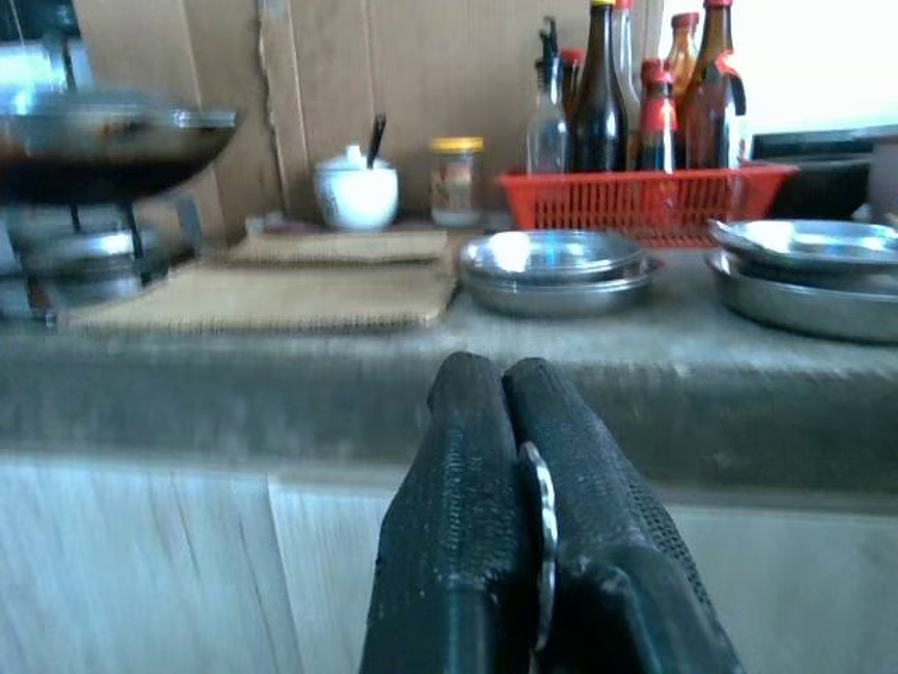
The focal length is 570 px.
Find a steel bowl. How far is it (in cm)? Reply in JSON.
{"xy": [550, 256], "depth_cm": 47.7}
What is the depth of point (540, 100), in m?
0.621
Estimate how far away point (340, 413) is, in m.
0.355
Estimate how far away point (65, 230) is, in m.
0.632
